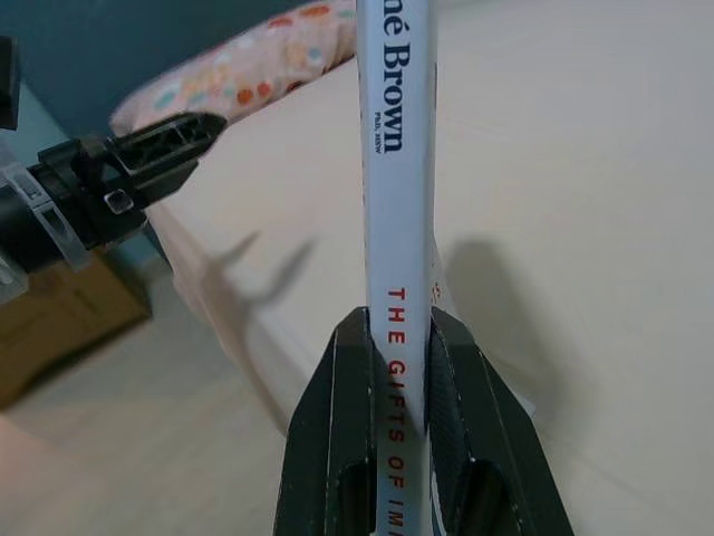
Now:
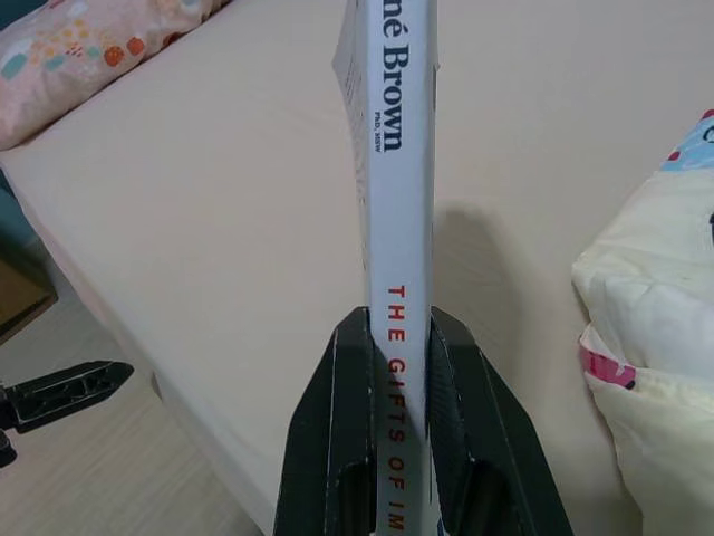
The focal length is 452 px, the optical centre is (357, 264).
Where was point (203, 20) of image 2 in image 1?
[324, 72]
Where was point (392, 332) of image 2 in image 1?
moved
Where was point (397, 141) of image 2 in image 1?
moved
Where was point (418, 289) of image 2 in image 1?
moved
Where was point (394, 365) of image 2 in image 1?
moved
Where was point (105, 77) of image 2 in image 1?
[236, 113]
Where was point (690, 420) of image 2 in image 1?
out of view
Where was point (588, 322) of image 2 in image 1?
out of view
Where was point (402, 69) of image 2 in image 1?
moved
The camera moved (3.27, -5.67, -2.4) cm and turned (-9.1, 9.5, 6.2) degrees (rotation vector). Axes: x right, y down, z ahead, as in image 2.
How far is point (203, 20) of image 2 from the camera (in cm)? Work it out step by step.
In image 1: (324, 72)
Lens distortion: small
Without the rotation = (324, 72) rotated by (9.1, -9.5, -6.2) degrees = (213, -18)
Parallax in y = -18 − 20 = -38 px
Pixels from centre = -18 − 264 = -282 px
Depth = (focal length × move down − pixels from centre × move ahead) / parallax = (452 × (-5.67) − (-282) × (-2.4)) / (-38) = (-2562.84 − 676.8) / (-38) = -3239.64 / (-38) = 85.3 cm
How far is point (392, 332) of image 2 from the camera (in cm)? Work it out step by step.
In image 1: it moved, so can't triangulate
Estimated depth ≈ 8.7 cm
